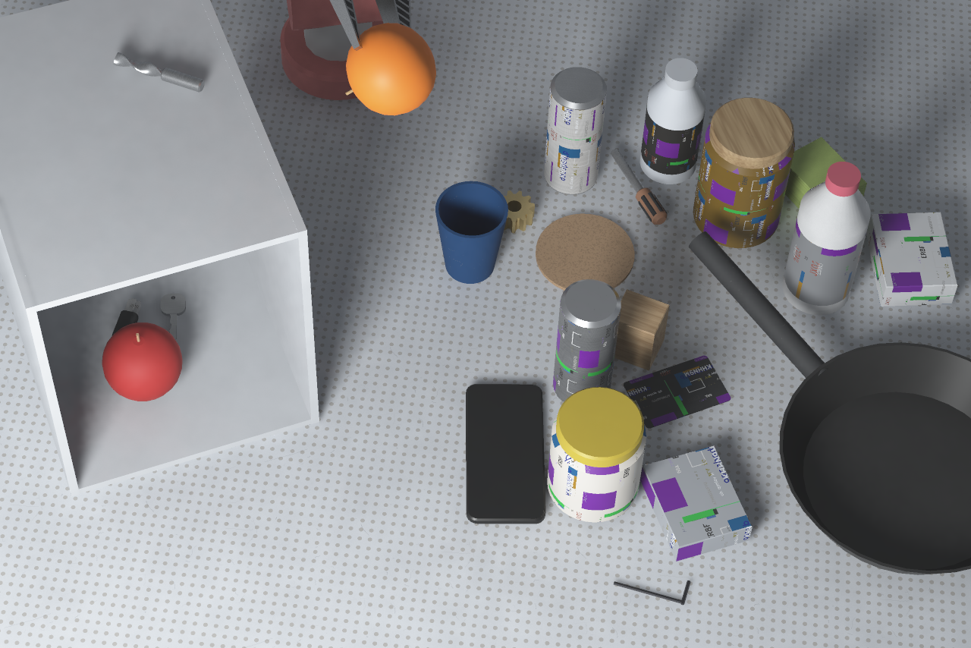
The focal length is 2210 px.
* **distance between the gear seen at (519, 212) and point (33, 262):** 2 ft
* **distance camera to the card seen at (677, 391):** 7 ft
* **camera-to-block seen at (640, 329) distance:** 7 ft
